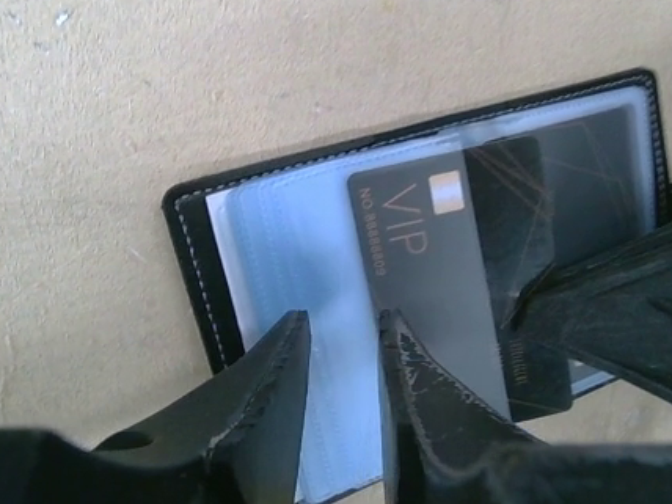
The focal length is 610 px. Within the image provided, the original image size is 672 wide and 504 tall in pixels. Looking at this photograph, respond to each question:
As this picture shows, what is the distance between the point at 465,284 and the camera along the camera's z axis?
179mm

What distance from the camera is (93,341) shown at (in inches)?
6.32

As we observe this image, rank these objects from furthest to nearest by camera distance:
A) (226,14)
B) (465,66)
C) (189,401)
1. (465,66)
2. (226,14)
3. (189,401)

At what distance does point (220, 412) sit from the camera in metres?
0.086

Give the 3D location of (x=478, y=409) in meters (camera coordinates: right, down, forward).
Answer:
(0.020, 0.022, 0.086)

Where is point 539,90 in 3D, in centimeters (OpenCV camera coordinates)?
(6.3, -5.0, 18.2)

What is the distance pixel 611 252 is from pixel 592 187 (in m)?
0.024

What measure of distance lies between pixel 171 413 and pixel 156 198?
82mm

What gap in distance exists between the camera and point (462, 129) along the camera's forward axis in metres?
0.173

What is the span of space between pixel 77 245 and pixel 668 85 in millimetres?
188

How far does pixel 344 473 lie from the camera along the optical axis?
18.3cm

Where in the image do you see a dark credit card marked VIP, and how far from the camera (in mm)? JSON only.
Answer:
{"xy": [432, 270], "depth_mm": 175}

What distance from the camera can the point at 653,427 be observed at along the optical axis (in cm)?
22.7

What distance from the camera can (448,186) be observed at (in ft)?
0.566

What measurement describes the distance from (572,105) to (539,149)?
0.71 inches

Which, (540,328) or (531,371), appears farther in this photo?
(531,371)

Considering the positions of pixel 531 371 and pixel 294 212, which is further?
pixel 531 371

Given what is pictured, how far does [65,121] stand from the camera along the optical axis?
5.79 inches
